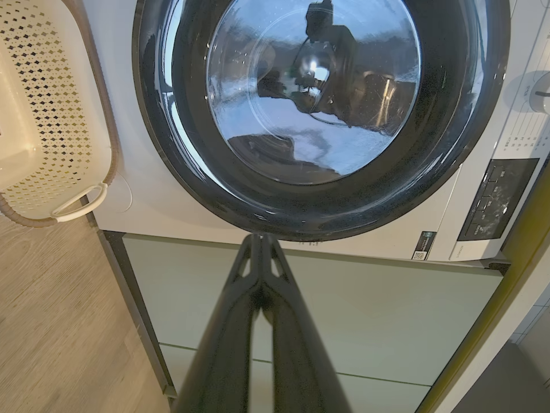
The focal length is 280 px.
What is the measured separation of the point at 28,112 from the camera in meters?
0.436

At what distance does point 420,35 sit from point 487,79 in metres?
0.097

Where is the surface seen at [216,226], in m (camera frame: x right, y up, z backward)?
(-0.115, -0.040, -0.548)

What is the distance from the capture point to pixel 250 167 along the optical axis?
463 mm

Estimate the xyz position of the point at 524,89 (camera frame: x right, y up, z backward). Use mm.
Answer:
(327, 154, -364)

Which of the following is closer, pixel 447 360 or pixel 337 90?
pixel 337 90

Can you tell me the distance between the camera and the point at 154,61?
1.244 feet

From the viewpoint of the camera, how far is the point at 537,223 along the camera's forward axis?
0.451 meters

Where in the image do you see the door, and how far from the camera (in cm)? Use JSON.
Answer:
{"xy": [468, 115], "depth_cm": 36.0}

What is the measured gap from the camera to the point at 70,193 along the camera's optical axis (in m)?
0.416

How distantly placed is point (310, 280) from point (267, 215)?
19.4 centimetres

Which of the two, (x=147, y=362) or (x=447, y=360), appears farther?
(x=147, y=362)

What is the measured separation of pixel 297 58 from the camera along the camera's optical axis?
39.9cm

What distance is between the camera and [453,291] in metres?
0.539

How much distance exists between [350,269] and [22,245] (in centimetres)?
59.7

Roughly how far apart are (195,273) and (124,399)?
0.522m

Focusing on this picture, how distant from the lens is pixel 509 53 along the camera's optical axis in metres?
0.346

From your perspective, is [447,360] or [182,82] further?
[447,360]
